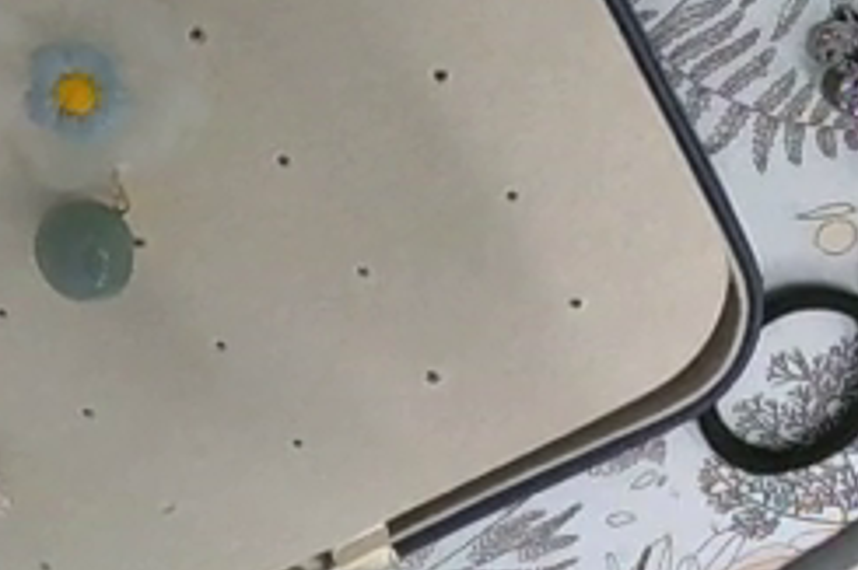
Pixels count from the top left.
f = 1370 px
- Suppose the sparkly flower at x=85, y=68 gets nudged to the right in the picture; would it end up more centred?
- yes
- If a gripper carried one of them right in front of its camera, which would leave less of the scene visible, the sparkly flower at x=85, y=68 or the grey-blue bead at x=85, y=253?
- the sparkly flower
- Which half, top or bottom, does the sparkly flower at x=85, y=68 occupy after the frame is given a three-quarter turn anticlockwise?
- top
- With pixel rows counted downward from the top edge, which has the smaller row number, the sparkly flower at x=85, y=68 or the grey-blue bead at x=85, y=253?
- the sparkly flower
